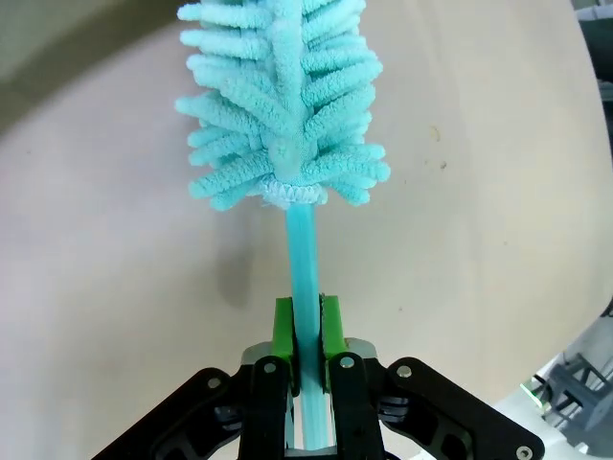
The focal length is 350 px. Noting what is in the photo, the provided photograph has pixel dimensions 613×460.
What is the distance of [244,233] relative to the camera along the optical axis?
0.667 feet

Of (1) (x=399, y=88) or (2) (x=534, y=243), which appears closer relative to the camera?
(1) (x=399, y=88)

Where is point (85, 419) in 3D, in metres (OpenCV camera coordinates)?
(-0.179, 0.149, 0.212)

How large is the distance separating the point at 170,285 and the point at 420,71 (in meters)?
0.208

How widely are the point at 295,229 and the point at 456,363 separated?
22.9 centimetres

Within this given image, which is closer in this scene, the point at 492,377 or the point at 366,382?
the point at 366,382

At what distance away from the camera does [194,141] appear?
112 millimetres

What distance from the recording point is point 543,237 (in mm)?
254

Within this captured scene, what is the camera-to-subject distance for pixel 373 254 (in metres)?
0.223

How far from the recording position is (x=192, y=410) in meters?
0.088

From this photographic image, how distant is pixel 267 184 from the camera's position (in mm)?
108

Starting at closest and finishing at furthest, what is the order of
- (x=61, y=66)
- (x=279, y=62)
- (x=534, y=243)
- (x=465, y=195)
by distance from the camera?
(x=279, y=62)
(x=61, y=66)
(x=465, y=195)
(x=534, y=243)

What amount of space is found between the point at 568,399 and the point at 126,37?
2.503m

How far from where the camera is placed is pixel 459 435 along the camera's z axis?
7.8cm

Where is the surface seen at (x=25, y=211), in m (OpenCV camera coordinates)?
(-0.180, -0.015, 0.169)

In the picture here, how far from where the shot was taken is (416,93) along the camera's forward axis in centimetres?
20.2

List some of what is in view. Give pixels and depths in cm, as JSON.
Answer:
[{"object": "duster", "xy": [283, 106], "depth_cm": 9.8}]

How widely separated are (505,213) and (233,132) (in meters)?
0.221
